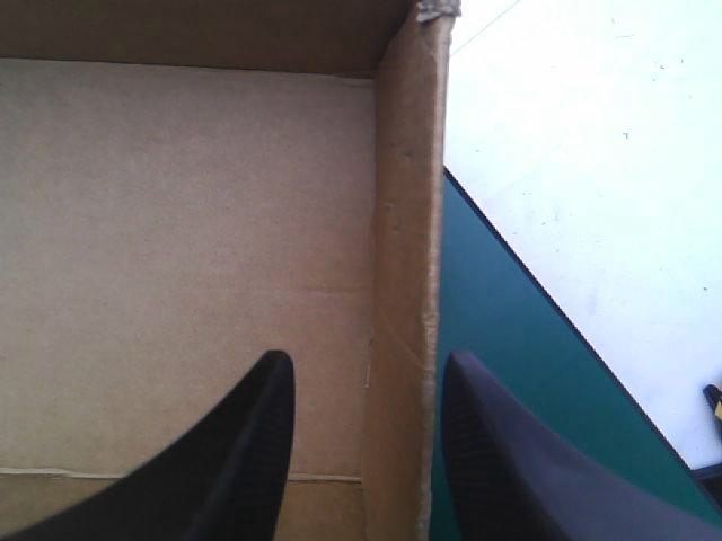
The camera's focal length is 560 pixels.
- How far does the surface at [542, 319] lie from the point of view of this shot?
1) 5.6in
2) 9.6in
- 2) 9.6in
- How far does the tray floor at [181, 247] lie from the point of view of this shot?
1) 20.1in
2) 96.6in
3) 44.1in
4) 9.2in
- 4) 9.2in
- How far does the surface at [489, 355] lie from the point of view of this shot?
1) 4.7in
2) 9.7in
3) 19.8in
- 2) 9.7in
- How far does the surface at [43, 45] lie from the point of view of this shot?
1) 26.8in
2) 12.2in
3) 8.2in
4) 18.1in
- 3) 8.2in
